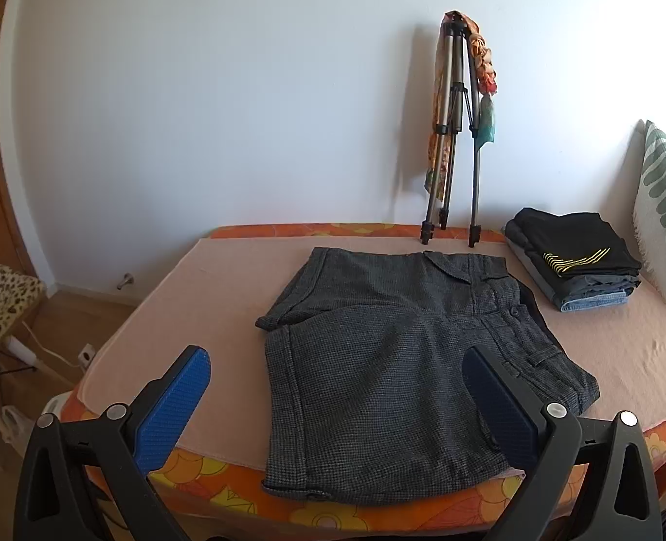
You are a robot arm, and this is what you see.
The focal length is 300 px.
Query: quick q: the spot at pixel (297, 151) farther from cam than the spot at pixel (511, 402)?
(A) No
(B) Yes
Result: (B)
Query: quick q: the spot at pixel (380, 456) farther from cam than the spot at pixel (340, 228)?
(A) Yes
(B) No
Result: (B)
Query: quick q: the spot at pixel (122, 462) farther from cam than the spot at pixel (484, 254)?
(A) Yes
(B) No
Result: (B)
